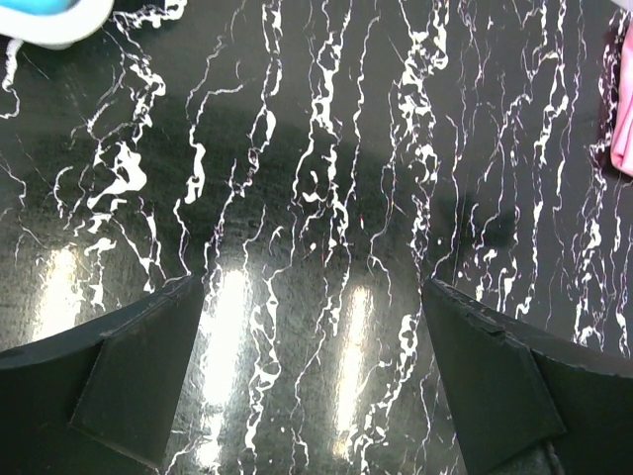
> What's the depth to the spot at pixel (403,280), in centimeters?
41.8 centimeters
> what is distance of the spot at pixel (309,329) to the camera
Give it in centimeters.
37.4 centimeters
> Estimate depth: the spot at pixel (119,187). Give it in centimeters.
30.9 centimeters
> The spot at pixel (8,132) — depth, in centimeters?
28.0 centimeters
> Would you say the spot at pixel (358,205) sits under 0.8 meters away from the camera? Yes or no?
Yes
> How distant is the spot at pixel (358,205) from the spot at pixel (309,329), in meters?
0.134 meters
